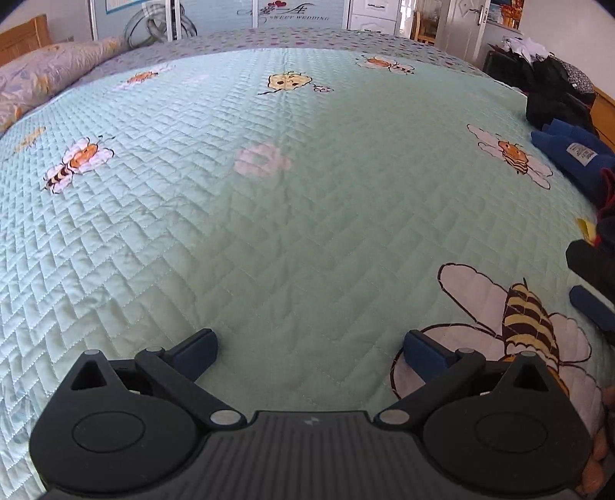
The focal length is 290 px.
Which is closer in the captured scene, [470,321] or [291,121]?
[470,321]

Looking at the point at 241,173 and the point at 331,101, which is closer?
the point at 241,173

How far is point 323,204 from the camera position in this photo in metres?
0.207

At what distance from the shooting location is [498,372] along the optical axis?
7.8 centimetres

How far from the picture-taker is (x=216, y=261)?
0.559ft

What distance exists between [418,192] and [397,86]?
12.99 inches

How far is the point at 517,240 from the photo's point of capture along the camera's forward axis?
0.201 meters

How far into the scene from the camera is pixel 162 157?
0.245 metres

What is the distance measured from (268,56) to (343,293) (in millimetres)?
626

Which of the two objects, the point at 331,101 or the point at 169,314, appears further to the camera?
the point at 331,101

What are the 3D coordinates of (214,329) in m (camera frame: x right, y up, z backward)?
(-0.051, -0.034, -0.144)

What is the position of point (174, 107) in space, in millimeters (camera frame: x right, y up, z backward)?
(-194, 224, -330)

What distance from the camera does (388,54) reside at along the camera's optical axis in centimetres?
67.0

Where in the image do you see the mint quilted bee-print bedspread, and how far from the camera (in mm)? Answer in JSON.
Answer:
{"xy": [268, 230], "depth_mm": 188}

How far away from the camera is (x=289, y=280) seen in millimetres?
165

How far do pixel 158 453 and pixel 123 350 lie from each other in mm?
113

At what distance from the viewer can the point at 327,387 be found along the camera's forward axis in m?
0.129

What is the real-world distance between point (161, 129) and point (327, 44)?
71.3cm
